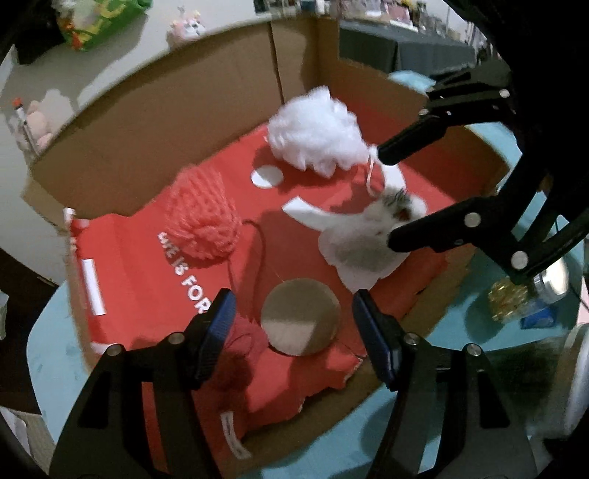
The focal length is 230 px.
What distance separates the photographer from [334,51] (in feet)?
0.683

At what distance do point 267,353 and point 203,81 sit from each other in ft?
0.798

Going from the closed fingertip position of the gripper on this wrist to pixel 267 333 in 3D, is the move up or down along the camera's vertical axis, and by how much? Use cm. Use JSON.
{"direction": "down", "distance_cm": 3.1}

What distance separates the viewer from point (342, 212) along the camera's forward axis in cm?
19.3

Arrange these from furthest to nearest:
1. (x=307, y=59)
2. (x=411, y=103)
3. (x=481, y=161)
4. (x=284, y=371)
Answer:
(x=307, y=59)
(x=411, y=103)
(x=481, y=161)
(x=284, y=371)

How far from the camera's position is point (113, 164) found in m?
0.162

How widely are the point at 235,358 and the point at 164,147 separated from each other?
20.6 centimetres

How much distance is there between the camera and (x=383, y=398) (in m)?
0.123

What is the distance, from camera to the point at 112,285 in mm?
147

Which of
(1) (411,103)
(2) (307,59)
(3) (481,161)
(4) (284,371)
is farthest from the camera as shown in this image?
(2) (307,59)

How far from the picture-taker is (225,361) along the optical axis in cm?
11.4

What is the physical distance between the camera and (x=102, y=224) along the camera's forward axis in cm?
17.6

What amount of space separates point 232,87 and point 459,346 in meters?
0.324

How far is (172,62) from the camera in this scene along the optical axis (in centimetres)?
13.6

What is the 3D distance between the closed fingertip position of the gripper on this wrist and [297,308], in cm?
2.3

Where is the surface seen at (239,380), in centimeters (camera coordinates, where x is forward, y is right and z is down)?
(11.2, -3.2, 8.5)

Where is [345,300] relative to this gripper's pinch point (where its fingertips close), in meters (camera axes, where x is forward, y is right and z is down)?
(0.023, 0.037, 0.011)

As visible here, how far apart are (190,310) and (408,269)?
0.174 metres

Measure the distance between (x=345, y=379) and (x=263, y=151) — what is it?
0.747ft

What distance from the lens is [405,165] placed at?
22.0 centimetres

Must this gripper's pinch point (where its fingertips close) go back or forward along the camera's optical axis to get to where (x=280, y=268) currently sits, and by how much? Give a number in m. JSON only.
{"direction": "forward", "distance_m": 0.042}

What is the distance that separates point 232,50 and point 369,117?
0.175 meters

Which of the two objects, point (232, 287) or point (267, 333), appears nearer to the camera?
point (267, 333)

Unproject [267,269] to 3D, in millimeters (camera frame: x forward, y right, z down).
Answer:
(173, -19, 26)

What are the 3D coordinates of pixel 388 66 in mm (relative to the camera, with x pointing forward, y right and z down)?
(545, 316, -557)

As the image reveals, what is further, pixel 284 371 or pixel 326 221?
pixel 326 221

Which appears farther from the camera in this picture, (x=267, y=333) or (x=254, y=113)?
(x=254, y=113)
